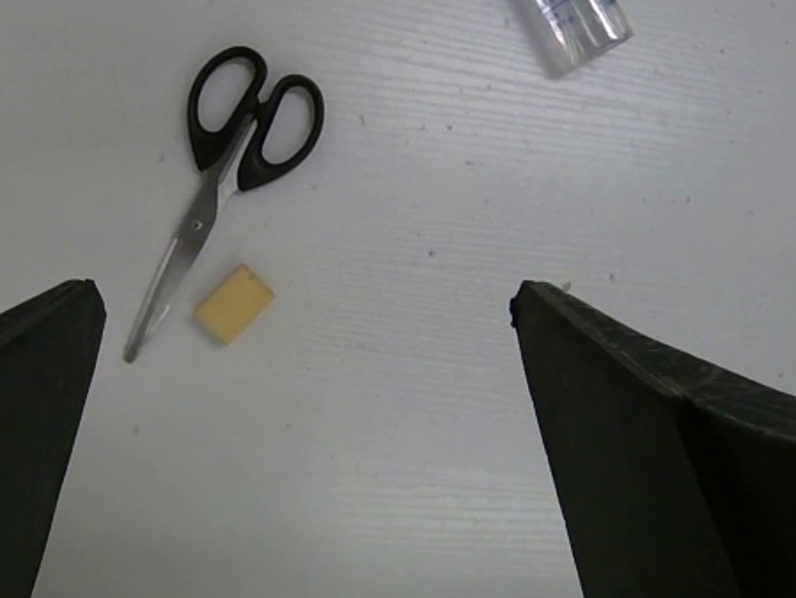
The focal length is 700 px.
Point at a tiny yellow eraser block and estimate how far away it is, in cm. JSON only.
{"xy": [241, 297], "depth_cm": 32.1}
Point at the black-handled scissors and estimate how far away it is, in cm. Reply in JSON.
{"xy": [229, 157], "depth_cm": 32.9}
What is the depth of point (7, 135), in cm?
32.4
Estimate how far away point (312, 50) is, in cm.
33.9
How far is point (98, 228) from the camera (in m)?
0.33
